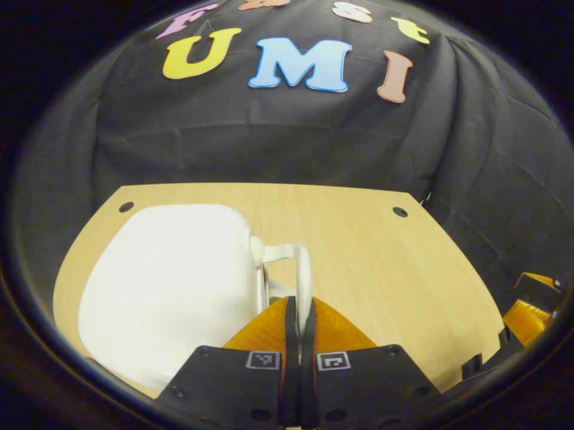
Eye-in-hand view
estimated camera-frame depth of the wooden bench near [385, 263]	0.409 m
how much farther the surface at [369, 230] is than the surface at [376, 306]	0.208 m
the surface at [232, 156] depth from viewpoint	0.816 m
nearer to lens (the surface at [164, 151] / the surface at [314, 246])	The surface at [314, 246]
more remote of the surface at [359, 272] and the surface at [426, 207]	The surface at [426, 207]
